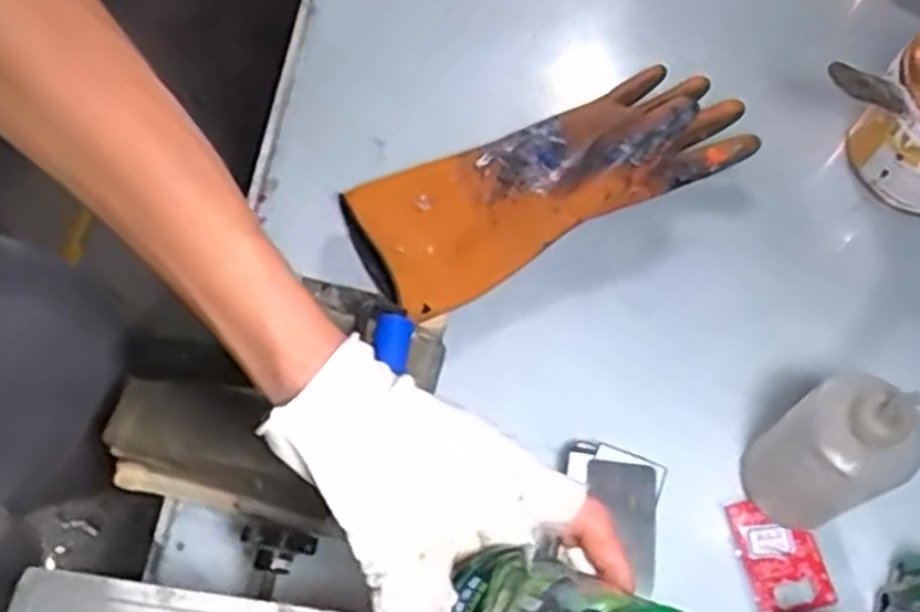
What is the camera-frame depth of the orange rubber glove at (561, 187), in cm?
70.6
